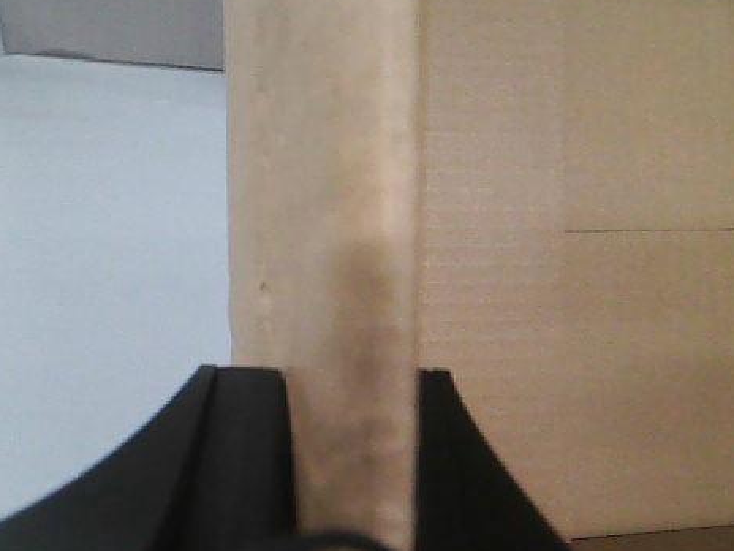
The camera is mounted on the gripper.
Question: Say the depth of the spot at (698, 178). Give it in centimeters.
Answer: 35.4 cm

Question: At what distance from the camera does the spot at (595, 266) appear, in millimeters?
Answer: 342 mm

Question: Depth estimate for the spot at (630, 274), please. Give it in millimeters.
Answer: 346 mm

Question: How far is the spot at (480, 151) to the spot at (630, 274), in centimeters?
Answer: 8.6 cm

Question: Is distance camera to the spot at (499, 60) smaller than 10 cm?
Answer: no

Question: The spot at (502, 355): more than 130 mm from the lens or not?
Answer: yes

